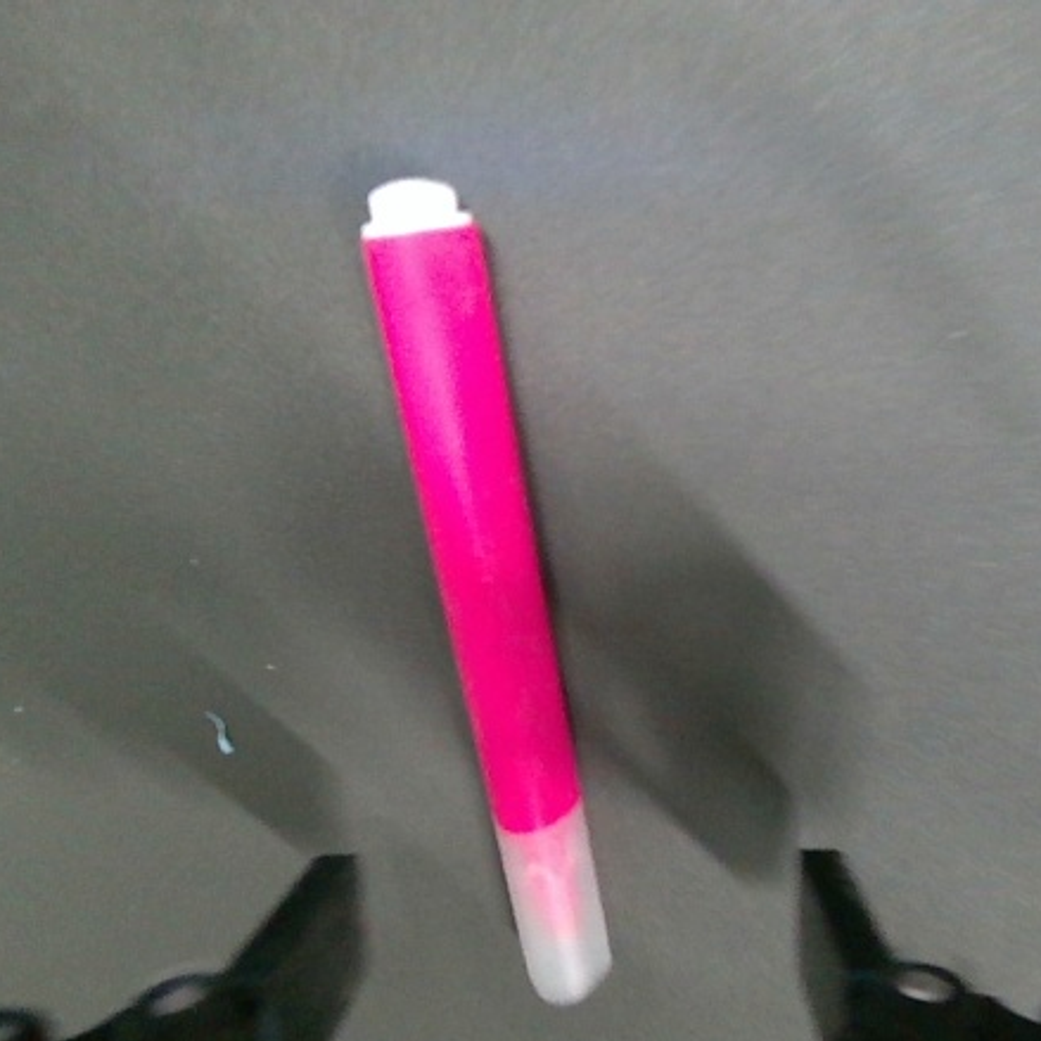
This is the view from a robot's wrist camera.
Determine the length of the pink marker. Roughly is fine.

Roughly 14 cm at its longest.

